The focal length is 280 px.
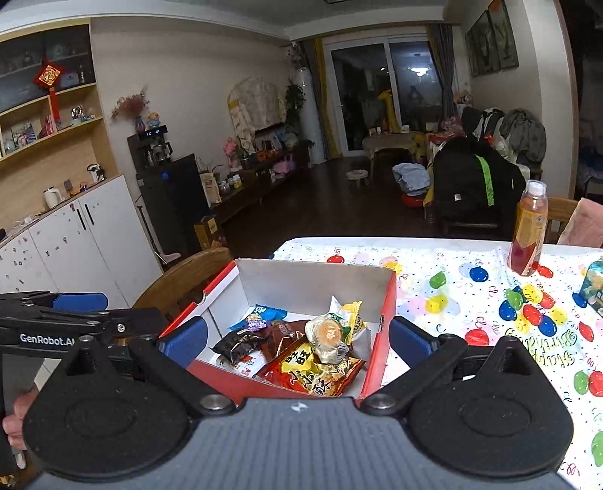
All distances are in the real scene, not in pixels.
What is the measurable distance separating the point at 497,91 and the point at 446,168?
1.70m

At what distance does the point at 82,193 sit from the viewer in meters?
1.41

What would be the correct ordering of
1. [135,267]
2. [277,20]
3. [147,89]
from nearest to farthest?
1. [135,267]
2. [147,89]
3. [277,20]

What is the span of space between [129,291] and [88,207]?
676mm

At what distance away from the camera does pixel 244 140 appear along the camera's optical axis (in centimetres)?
331.9

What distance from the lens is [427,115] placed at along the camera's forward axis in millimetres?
3985

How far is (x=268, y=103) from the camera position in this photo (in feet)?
12.14

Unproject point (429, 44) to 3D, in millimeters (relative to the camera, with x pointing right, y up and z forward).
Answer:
(2125, 3378, 3293)

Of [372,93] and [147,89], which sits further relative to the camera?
[372,93]

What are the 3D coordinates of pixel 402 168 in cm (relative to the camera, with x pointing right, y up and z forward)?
(100.5, 80.9, 253.3)

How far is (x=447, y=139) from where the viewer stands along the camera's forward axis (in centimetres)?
288.3

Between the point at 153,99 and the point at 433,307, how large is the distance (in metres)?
2.76

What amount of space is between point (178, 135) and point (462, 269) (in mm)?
2758

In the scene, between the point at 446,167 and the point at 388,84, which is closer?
the point at 446,167

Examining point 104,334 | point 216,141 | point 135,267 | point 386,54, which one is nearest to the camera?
point 104,334

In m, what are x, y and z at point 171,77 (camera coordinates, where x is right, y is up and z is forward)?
(-1.285, 1.757, 2.241)

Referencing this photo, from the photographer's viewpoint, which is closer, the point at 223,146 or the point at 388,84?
the point at 223,146

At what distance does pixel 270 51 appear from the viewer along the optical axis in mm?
3724

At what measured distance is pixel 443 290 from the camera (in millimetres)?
471

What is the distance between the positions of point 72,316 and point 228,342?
27.9cm

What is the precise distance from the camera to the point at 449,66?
10.826ft

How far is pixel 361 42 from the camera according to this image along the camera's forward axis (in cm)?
374.3

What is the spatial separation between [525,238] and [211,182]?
8.576ft
